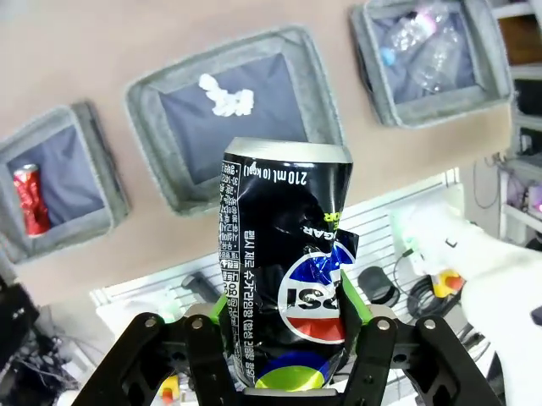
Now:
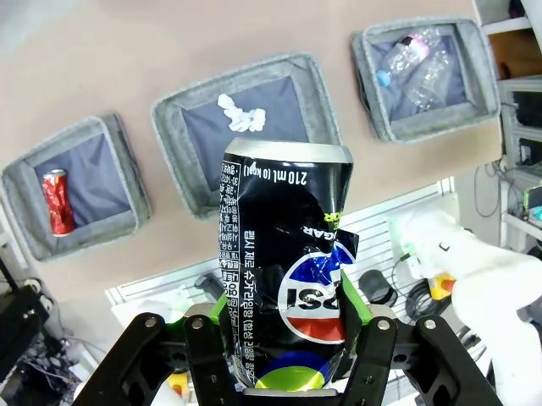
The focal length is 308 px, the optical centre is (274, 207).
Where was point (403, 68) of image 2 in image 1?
[408, 45]
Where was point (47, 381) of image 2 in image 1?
[41, 379]
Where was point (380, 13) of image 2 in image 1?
out of view
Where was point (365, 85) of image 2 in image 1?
[367, 64]
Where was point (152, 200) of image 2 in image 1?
[129, 196]
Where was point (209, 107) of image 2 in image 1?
[190, 90]
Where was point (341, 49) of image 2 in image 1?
[339, 22]
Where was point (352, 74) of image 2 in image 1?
[352, 50]
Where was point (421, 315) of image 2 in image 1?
[422, 313]
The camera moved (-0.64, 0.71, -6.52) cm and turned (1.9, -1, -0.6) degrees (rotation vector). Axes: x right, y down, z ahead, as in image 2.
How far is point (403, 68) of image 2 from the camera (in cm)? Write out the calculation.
Same point in image 1: (408, 45)
Lens distortion: too large to triangulate
Depth by eye: about 49.5 cm
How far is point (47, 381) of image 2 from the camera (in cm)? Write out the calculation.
Same point in image 1: (41, 379)
Lens distortion: too large to triangulate
Depth by eye: about 169.0 cm
